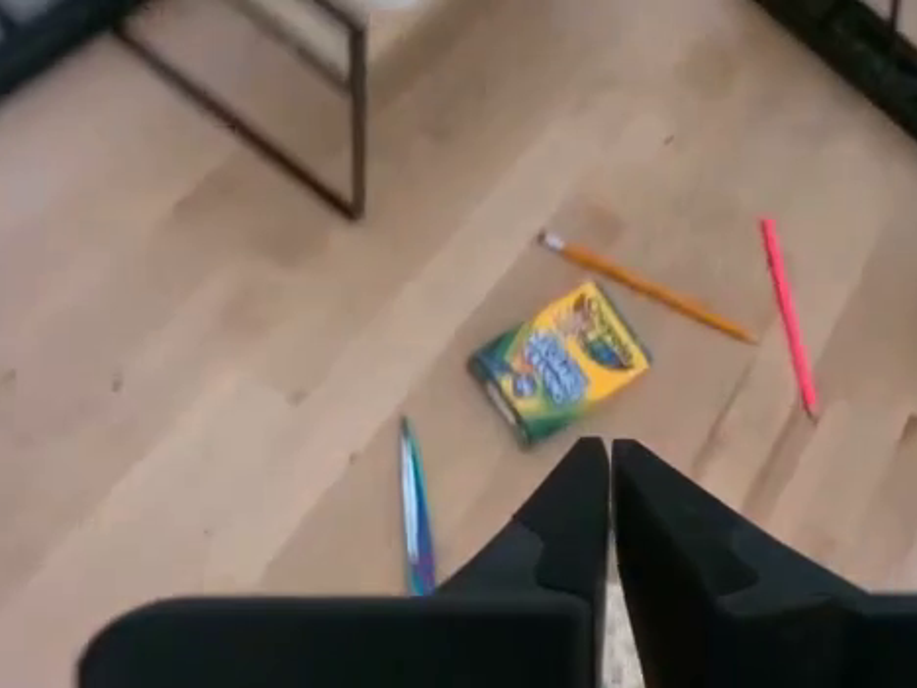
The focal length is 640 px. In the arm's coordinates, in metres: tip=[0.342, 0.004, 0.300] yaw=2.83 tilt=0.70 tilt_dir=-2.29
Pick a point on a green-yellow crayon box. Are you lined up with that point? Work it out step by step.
Green-yellow crayon box: pixel (569, 359)
Where the gripper would land if lowered straight down: (413, 525)
Offset right in the image: about 0.092 m
Offset up in the image: about 0.104 m
Image right, in the arm's axes = (cos(yaw), sin(yaw)) = (cos(2.83), sin(2.83)) = (-0.952, 0.307)
Image up, in the arm's axes = (-sin(yaw), cos(yaw)) = (-0.307, -0.952)
Move = offset right * image right + offset up * image up = 0.092 * (-0.952, 0.307) + 0.104 * (-0.307, -0.952) = (-0.120, -0.071) m
Goal = tip + move = (0.342, 0.004) + (-0.120, -0.071) = (0.222, -0.067) m
Distance to move = sqrt((-0.120)^2 + (-0.071)^2) = 0.139 m
Lined up (within 0.02 m)? 0.139 >= 0.02, so no
